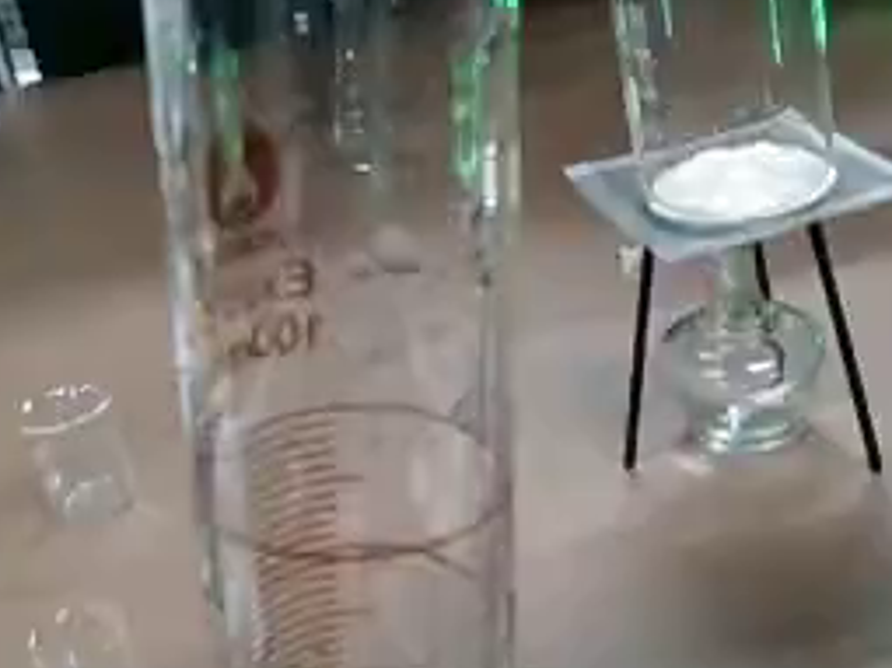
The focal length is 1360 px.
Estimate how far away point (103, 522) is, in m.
0.69
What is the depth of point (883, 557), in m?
0.56
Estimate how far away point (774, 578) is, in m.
0.56
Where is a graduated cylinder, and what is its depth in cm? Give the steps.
Position in the image: (327, 337)
Edges: (193, 461), (511, 449)
Size in pixels = √((511 - 193)² + (461 - 449)²) = 318 px
Physical size ≈ 3.0 cm
Depth = focal length × physical size / size in pixels = 1360 × 3.0 / 318 = 12.8 cm
